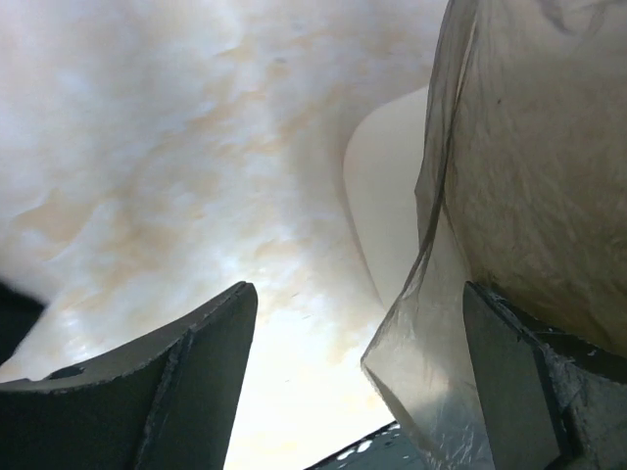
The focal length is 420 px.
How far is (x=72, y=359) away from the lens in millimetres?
280

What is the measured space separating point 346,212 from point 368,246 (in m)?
0.031

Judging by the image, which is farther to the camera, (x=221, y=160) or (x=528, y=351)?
(x=221, y=160)

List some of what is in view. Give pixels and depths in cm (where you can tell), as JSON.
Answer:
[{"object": "cream bin wall", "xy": [382, 191], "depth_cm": 31.0}, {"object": "bag", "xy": [612, 176]}]

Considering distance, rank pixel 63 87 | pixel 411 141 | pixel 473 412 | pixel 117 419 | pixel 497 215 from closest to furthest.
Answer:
pixel 117 419 → pixel 497 215 → pixel 473 412 → pixel 63 87 → pixel 411 141

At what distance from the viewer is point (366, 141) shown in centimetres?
30.0

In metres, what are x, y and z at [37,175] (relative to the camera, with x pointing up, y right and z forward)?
(0.034, -0.157, 0.258)

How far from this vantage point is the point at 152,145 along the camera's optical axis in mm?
269

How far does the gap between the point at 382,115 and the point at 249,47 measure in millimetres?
99

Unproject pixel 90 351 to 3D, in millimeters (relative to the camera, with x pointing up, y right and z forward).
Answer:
(-73, -140, 282)

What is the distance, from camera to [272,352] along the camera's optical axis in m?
0.311

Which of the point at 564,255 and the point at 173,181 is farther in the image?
the point at 173,181

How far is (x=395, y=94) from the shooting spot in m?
0.299

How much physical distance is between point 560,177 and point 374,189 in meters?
0.204

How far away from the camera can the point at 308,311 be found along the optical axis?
31.2 centimetres

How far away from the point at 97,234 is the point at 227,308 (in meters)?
0.185

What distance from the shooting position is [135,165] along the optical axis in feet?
0.883

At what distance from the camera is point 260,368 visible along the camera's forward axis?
1.020 ft
